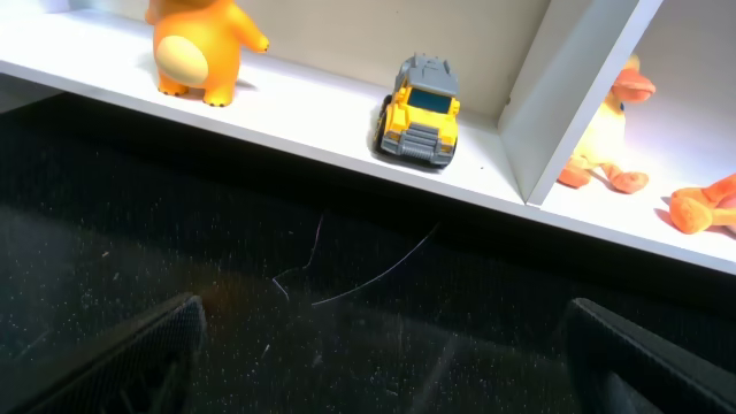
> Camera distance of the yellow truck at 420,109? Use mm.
281
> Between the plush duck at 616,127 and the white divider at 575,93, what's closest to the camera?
white divider
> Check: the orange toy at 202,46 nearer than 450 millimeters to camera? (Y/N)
Y
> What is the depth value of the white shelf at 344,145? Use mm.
312
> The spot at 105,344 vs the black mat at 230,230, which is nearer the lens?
spot at 105,344
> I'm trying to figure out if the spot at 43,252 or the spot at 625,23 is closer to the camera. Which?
spot at 625,23
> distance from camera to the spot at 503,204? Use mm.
299
